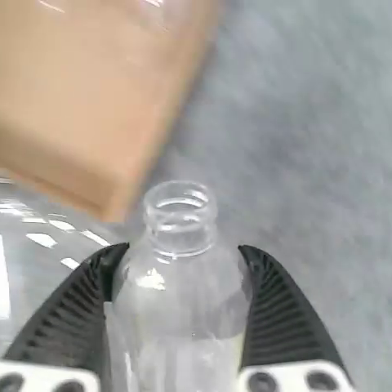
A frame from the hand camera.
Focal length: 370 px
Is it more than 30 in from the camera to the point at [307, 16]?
No.

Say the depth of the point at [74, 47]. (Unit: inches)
10.4 in.

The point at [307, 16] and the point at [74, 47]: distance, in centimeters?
18.9 cm.

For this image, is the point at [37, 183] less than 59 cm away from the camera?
Yes.

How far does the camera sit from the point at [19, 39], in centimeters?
25.7 cm.

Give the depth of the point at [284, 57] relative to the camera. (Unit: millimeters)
303 mm.

